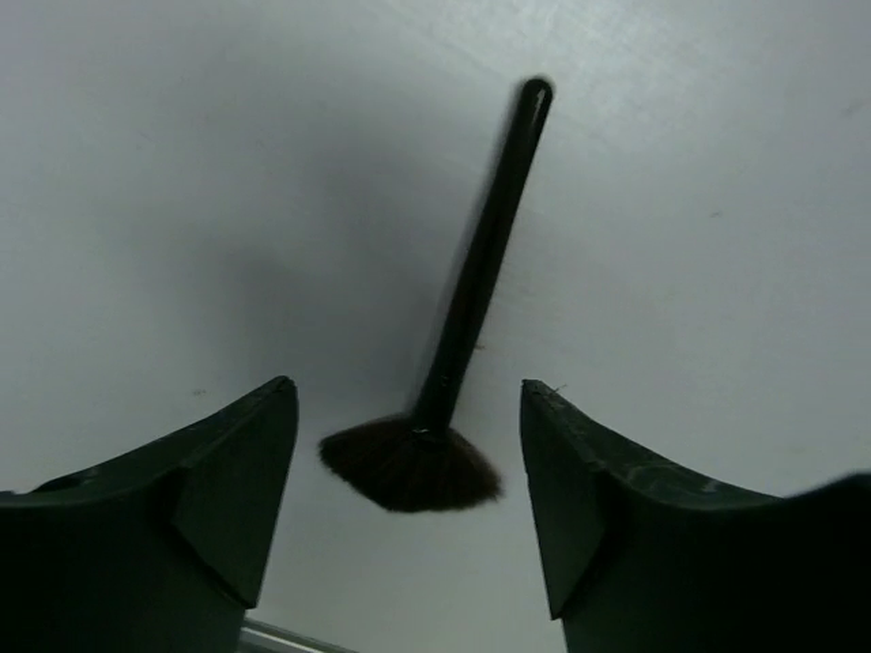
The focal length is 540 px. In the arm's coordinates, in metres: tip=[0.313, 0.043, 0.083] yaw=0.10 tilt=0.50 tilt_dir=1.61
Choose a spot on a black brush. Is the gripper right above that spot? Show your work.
Black brush: pixel (406, 461)
Where the gripper would land: (407, 311)
Gap right in the picture: about -0.001 m
Gap up in the picture: about -0.073 m
Picture right, in the arm's axes = (cos(yaw), sin(yaw)) = (cos(0.10), sin(0.10)) = (0.995, 0.100)
Picture up, in the arm's axes = (-sin(yaw), cos(yaw)) = (-0.100, 0.995)
Move = gap right * picture right + gap up * picture up = -0.001 * (0.995, 0.100) + (-0.073) * (-0.100, 0.995) = (0.006, -0.073) m
New position = tip + move = (0.313, 0.043) + (0.006, -0.073) = (0.319, -0.030) m
Distance to move = sqrt(0.006^2 + (-0.073)^2) = 0.073 m
Lined up (within 0.02 m)? 0.073 >= 0.02, so no
